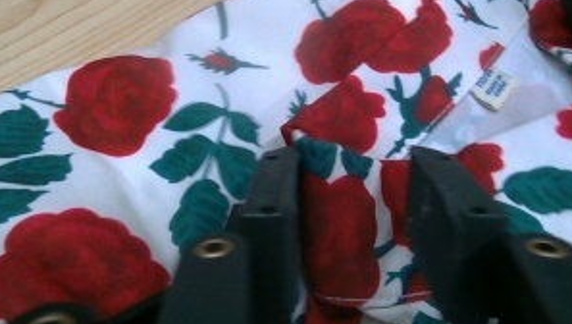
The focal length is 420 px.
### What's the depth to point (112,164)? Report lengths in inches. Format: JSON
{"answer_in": 4.5}

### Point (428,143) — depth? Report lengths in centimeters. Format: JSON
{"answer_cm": 10.4}

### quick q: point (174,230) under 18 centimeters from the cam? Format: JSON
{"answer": true}

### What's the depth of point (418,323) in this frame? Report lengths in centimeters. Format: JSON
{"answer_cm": 8.5}

